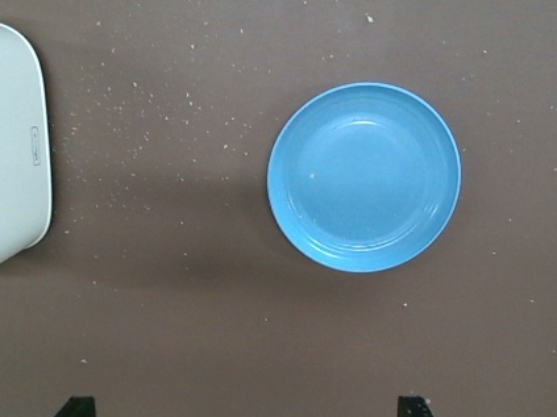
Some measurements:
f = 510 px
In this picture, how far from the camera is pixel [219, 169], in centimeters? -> approx. 54.3 cm
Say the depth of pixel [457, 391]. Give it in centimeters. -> approx. 60.6 cm
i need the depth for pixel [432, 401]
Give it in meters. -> approx. 0.609 m
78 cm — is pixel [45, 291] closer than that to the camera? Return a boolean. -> true
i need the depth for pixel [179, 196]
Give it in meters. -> approx. 0.550 m
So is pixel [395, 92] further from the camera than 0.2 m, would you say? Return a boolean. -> true
